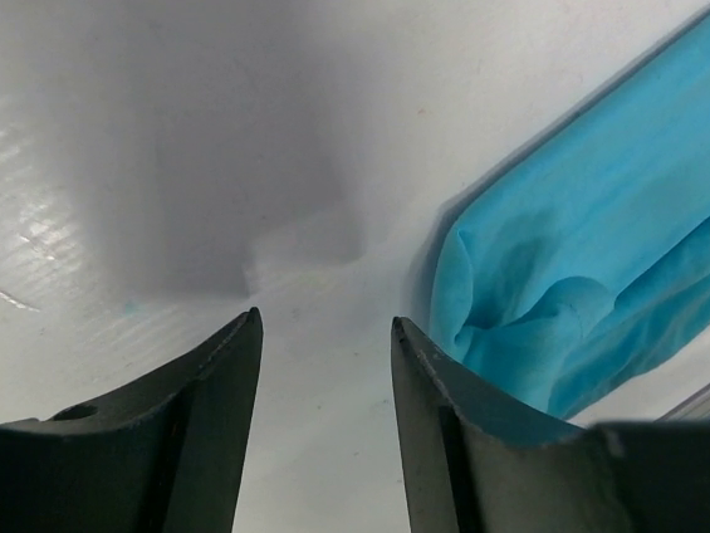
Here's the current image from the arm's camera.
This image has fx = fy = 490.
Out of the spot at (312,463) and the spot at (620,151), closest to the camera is the spot at (620,151).
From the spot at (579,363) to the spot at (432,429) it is 21.1 centimetres.
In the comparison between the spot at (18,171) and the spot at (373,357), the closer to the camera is the spot at (18,171).
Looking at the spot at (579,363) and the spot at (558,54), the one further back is the spot at (579,363).
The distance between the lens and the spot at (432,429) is 8.2 centimetres.
